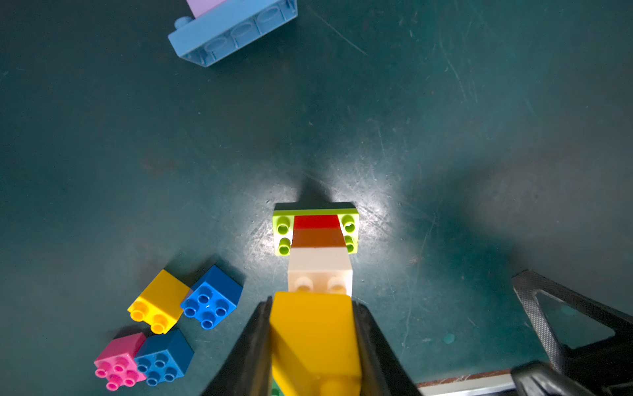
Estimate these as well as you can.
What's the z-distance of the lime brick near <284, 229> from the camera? 15.7 cm
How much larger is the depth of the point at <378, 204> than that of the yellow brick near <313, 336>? 8.9 cm
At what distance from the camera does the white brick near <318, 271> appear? 9.6 cm
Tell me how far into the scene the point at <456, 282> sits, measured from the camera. 18.9 cm
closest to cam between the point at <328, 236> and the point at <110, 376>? The point at <328, 236>
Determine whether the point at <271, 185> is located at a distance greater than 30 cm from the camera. No
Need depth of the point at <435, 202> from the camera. 16.6 cm
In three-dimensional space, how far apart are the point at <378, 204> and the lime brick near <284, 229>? 7.2 cm
